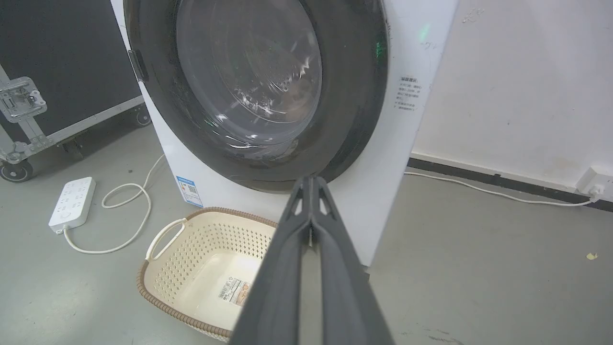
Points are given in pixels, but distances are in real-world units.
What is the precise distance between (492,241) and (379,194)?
524 millimetres

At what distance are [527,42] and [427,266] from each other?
702 millimetres

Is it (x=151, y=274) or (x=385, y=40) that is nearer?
(x=385, y=40)

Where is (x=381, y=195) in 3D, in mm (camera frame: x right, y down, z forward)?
(149, 47, 455)

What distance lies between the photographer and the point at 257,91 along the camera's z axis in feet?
1.59

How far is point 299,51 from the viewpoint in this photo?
39.4 centimetres

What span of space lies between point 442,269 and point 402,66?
22.59 inches

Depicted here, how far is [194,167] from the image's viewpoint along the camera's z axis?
25.31 inches

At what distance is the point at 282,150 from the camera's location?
0.46 m

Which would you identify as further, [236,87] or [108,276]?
[108,276]

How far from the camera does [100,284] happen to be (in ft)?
1.91

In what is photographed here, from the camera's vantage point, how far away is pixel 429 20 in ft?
0.92

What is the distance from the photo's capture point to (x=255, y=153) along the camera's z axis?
19.09 inches

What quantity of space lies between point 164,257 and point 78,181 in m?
0.68

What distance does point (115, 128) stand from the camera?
1278 mm

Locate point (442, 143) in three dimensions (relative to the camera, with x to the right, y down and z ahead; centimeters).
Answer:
(53.2, -10.5, 89.5)

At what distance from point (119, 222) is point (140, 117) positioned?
0.74 metres

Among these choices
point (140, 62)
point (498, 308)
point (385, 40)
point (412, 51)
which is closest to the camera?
point (385, 40)

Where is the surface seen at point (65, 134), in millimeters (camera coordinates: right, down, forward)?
(-967, -149, 903)

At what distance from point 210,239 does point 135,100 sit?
3.167 ft

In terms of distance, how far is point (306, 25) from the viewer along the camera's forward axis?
0.36 meters

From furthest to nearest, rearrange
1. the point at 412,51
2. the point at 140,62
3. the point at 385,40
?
the point at 140,62 > the point at 412,51 > the point at 385,40
